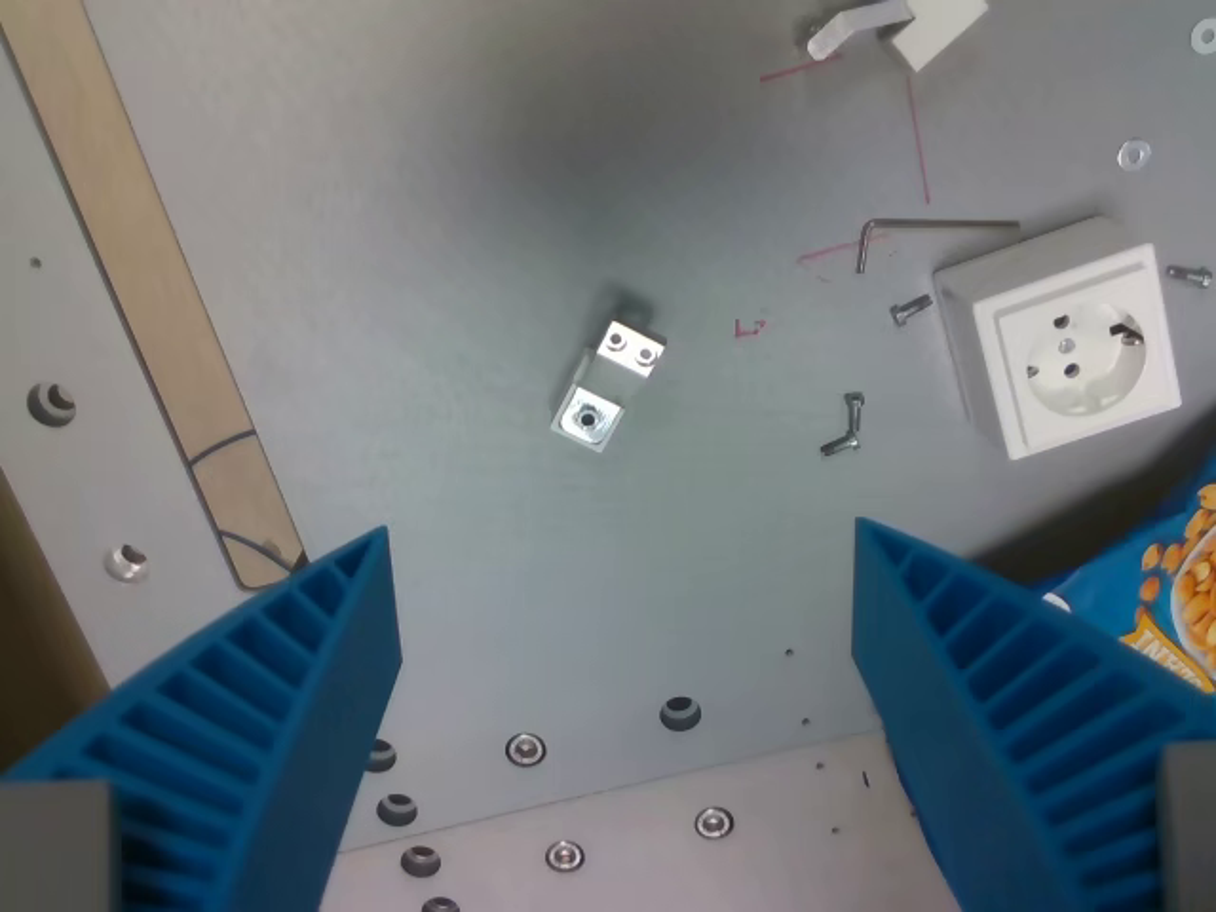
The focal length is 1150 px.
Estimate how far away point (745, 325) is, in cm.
39.2
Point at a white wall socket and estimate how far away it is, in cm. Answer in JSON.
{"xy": [1064, 339], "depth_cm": 36.7}
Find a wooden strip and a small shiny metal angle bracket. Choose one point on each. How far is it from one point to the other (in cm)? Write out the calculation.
Wooden strip: at (154, 285), depth ≈ 38.2 cm
Small shiny metal angle bracket: at (608, 384), depth ≈ 38.8 cm
Difference across the image ≈ 15.3 cm
Depth difference = 38.8 - 38.2 = 0.6 cm
Distance = sqrt(difference across the image^2 + depth difference^2) = sqrt(15.3^2 + 0.6^2) = 15.3 cm
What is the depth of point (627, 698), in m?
0.450
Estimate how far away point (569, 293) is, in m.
0.386
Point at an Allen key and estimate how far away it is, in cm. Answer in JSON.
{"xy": [935, 223], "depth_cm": 38.0}
